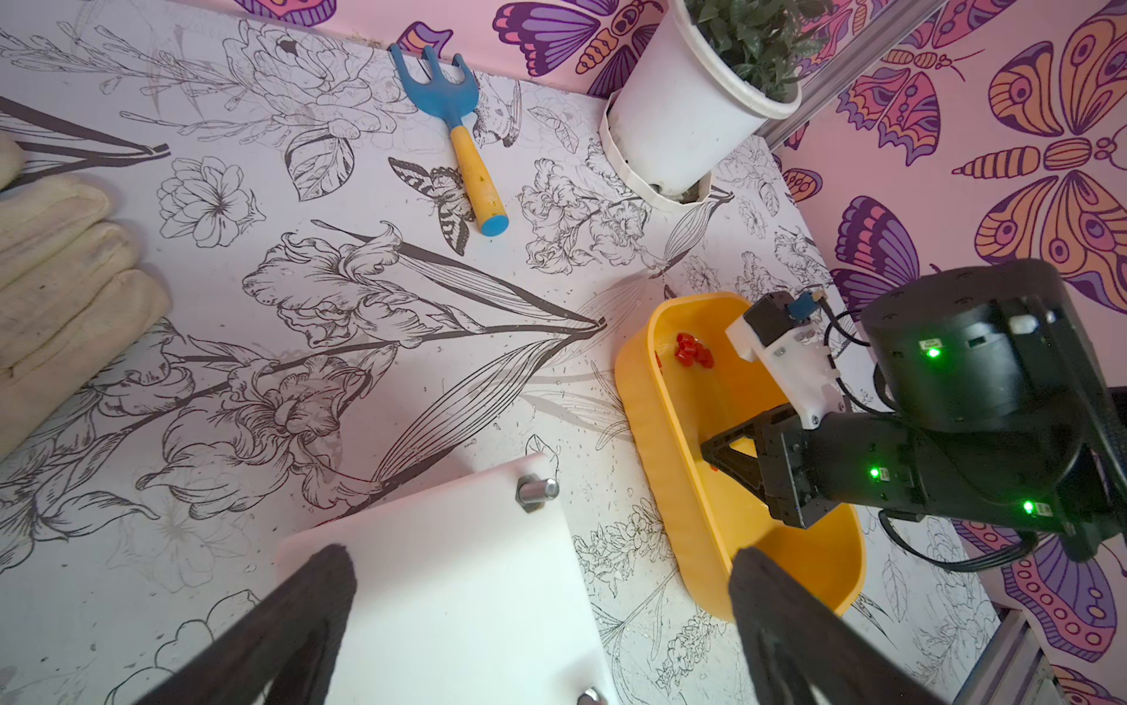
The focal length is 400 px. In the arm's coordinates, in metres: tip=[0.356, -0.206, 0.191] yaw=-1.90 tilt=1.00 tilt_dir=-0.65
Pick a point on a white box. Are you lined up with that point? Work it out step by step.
White box: pixel (456, 580)
Spot straight below the gripper: (465, 563)
Gap right in the image ~ -0.002 m
Gap up in the image ~ -0.006 m
Image right, in the arm's axes = (cos(yaw), sin(yaw)) = (cos(-1.90), sin(-1.90)) = (-0.323, -0.946)
Image up, in the arm's axes = (-sin(yaw), cos(yaw)) = (0.946, -0.323)
Move = gap right * image right + gap up * image up = -0.002 * (-0.323, -0.946) + (-0.006) * (0.946, -0.323) = (-0.005, 0.004) m
Goal = tip + move = (0.356, -0.206) + (-0.005, 0.004) = (0.351, -0.202) m
Distance to move = sqrt((-0.005)**2 + 0.004**2) = 0.006 m
Lined up (within 0.02 m)? 0.006 < 0.02, so yes
